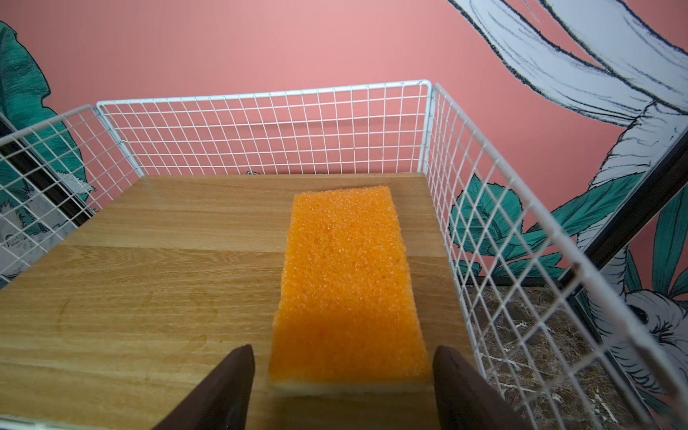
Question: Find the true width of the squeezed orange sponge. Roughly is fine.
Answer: 0.06 metres.

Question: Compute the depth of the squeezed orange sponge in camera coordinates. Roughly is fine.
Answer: 0.10 metres.

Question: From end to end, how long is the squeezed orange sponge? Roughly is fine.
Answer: 0.11 metres.

